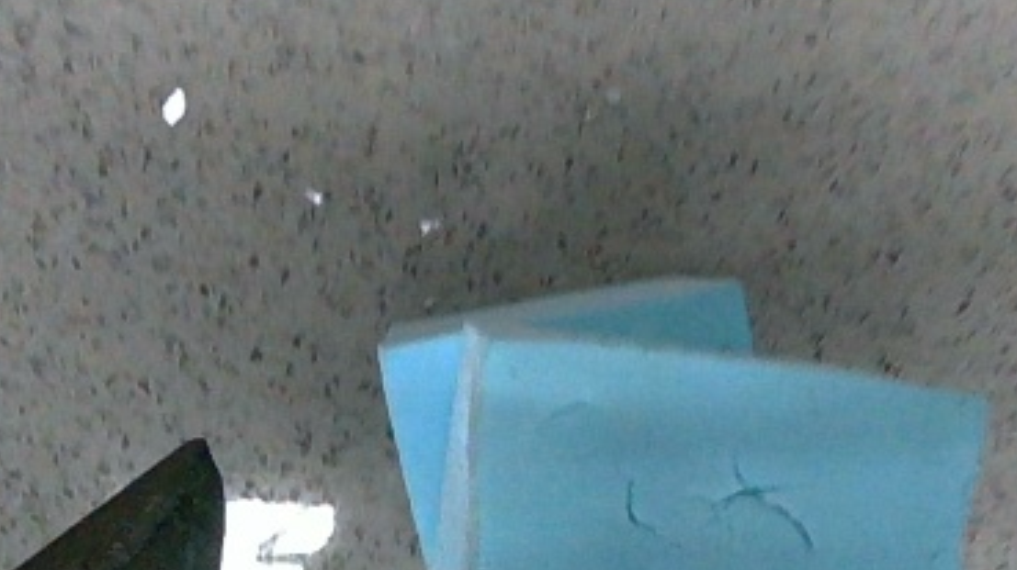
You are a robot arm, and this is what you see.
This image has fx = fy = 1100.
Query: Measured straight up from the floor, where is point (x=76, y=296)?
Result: roughly 0mm
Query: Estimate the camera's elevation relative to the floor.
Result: roughly 235mm
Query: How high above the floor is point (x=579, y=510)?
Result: roughly 117mm
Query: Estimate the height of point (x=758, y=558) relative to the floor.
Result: roughly 117mm
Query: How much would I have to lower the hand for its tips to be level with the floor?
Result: roughly 136mm
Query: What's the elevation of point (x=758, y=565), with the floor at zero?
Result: roughly 117mm
